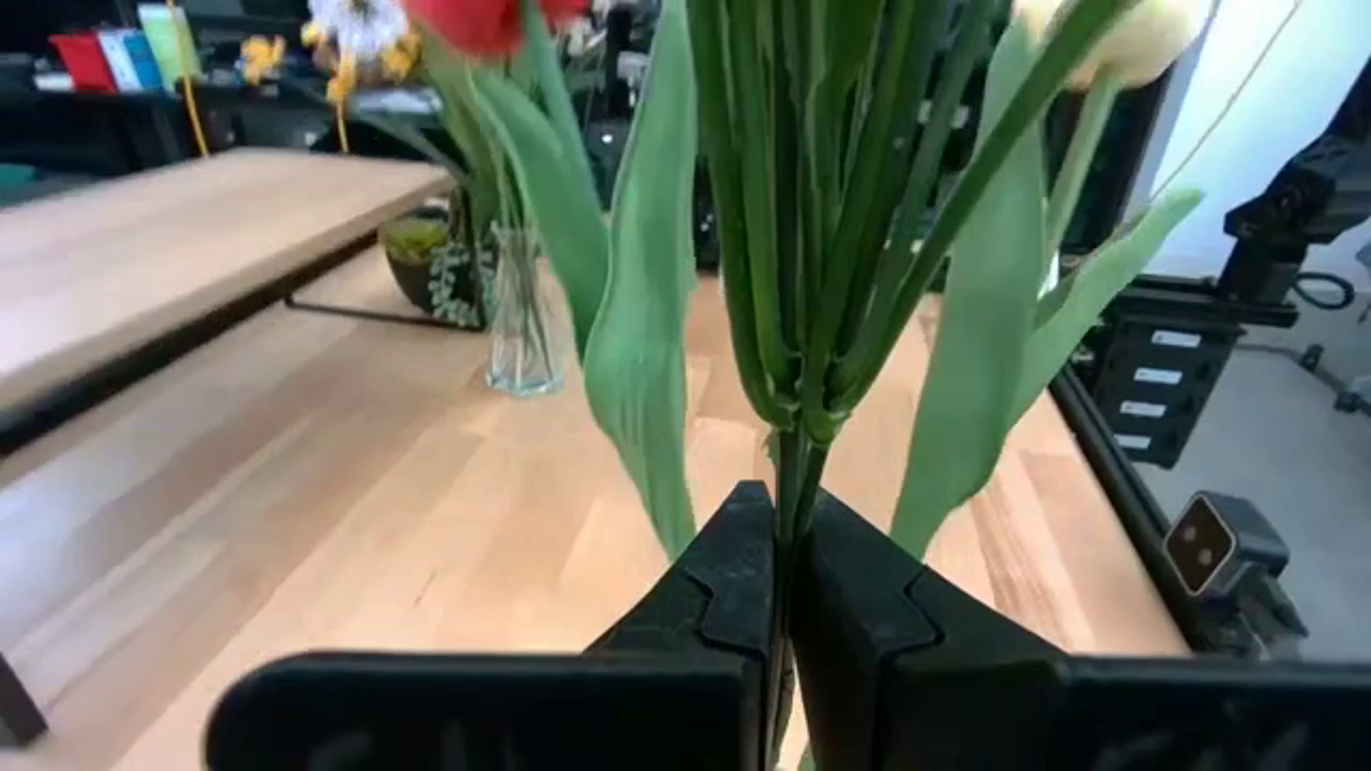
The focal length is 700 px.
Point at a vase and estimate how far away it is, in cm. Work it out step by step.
Location: (525, 373)
Edge pixels: (525, 230), (525, 395)
Apparent span = 395 - 230 = 165 px
Actual span: about 12.7 cm
Distance from the camera = focal length * actual span / apparent span = 700 * 12.7 / 165 = 53.9 cm
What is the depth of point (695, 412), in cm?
53.2
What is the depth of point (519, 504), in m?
0.43
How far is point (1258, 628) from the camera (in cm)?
33.3
